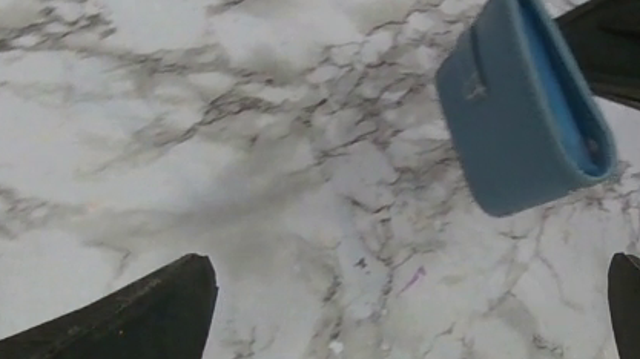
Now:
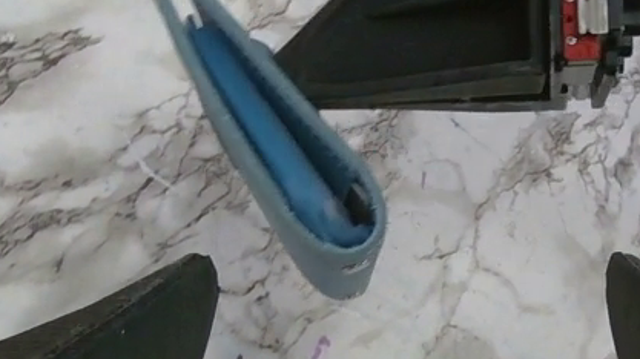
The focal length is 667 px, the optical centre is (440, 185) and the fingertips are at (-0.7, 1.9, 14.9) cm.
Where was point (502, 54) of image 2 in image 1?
out of view
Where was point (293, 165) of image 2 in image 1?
[560, 106]
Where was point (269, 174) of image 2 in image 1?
[549, 105]
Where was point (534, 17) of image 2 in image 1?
out of view
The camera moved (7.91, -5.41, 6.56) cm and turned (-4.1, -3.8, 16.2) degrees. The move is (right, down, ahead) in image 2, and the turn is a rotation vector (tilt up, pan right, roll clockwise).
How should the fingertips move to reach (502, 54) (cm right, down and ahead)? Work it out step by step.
Same point in image 1: out of view, so can't triangulate
Depth by eye ≈ 17.9 cm
Right of the camera = (x - centre x) × depth / focal length = (502 - 440) × 17.9 / 667 = 1.7 cm
Down from the camera = (y - centre y) × depth / focal length = (54 - 185) × 17.9 / 667 = -3.5 cm
From the fingertips = (right, down, depth) - fingertips = (1.7, -3.5, 17.9) - (-0.7, 1.9, 14.9) = (2.4, -5.4, 3.0) cm
Would the fingertips close on that exact spot? no
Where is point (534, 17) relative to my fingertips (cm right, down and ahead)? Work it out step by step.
Same point in image 1: out of view, so can't triangulate
Depth by eye ≈ 16.3 cm
Right of the camera = (x - centre x) × depth / focal length = (534 - 440) × 16.3 / 667 = 2.3 cm
Down from the camera = (y - centre y) × depth / focal length = (17 - 185) × 16.3 / 667 = -4.1 cm
From the fingertips = (right, down, depth) - fingertips = (2.3, -4.1, 16.3) - (-0.7, 1.9, 14.9) = (3.0, -6.0, 1.4) cm
Would the fingertips close on that exact spot? no
